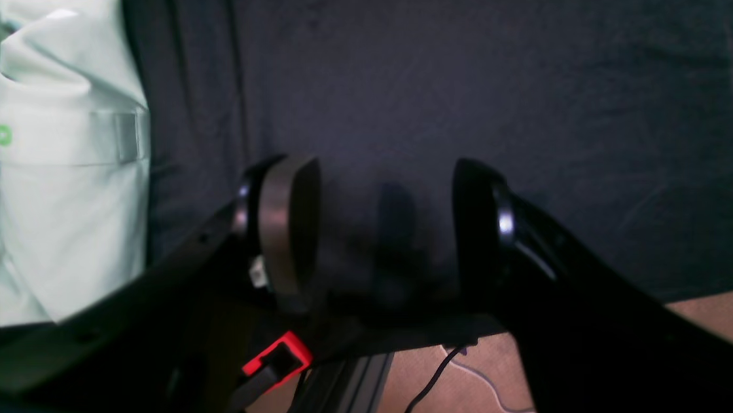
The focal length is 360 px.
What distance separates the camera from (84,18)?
209 mm

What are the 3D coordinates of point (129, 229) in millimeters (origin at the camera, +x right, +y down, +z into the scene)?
(-157, 15, 245)

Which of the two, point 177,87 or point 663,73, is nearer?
point 663,73

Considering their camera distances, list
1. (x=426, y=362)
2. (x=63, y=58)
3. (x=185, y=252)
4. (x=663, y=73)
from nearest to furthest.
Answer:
(x=185, y=252) < (x=663, y=73) < (x=63, y=58) < (x=426, y=362)

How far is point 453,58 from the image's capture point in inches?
6.95

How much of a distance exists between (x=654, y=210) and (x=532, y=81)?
3.51 inches

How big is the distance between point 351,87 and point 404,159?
0.048 meters

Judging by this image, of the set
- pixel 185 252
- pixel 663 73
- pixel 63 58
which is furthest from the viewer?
pixel 63 58

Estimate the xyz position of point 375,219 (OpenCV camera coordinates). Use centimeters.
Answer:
(0.6, 0.8, 21.0)

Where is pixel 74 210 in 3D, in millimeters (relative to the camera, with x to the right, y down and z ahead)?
(-186, 2, 236)

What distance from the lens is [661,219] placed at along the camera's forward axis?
17.2 centimetres

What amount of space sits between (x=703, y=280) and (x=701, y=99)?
0.299 ft

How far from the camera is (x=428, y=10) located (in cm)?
17.3

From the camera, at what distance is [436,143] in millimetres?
190

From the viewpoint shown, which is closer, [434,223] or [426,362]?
[434,223]

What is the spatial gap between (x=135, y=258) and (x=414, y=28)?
231 mm

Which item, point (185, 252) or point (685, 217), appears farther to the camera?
point (685, 217)

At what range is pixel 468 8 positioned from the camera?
0.554 feet

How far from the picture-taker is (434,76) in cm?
18.1

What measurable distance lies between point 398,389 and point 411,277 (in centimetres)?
102.0

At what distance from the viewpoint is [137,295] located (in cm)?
6.2

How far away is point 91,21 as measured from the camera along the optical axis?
0.210 meters
